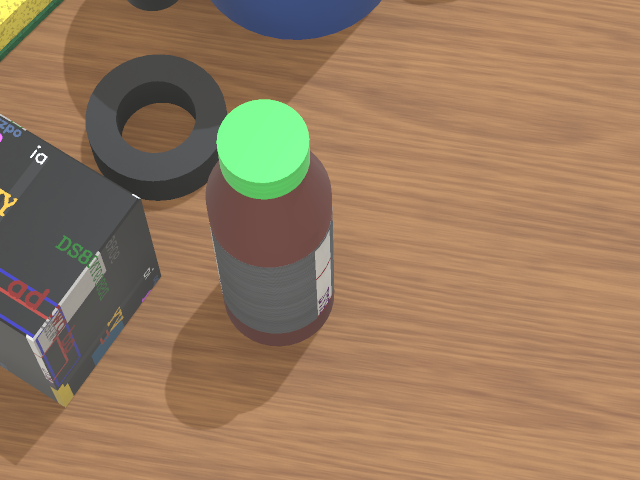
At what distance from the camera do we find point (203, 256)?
2.359 feet

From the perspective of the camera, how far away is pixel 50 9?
2.492ft

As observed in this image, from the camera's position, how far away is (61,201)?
2.115 ft

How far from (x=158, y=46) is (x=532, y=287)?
0.611 ft

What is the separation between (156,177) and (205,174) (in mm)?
22

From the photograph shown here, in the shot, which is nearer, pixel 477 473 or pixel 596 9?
pixel 477 473

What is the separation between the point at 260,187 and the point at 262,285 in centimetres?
7.0

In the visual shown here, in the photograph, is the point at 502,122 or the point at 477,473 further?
the point at 502,122

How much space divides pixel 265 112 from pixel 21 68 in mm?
198

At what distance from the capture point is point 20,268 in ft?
2.083

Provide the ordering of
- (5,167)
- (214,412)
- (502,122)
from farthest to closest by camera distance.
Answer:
(502,122) > (214,412) > (5,167)

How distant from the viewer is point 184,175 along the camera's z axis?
2.338 feet

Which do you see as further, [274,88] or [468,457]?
[274,88]

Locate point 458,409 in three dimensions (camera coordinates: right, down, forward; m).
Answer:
(0.053, 0.065, 0.693)

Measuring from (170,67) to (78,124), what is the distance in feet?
0.152

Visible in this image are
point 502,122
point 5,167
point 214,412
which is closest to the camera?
point 5,167

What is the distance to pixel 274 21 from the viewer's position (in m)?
0.744

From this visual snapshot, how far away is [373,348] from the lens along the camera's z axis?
703 millimetres

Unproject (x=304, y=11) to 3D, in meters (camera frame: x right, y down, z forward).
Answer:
(-0.006, -0.093, 0.735)

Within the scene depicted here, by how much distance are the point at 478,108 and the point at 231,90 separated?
10.2cm

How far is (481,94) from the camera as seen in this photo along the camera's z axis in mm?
745

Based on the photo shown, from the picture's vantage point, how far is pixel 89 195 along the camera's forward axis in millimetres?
645

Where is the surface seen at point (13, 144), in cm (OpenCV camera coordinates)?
(-11.1, -3.5, 65.4)
